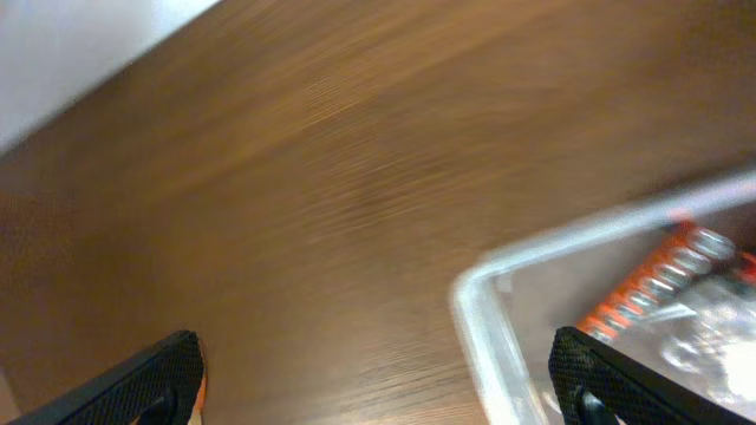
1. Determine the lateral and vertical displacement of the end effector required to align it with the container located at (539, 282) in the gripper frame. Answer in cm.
Right: 12.9cm; down: 11.2cm
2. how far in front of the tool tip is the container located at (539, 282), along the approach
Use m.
Approx. 0.180m
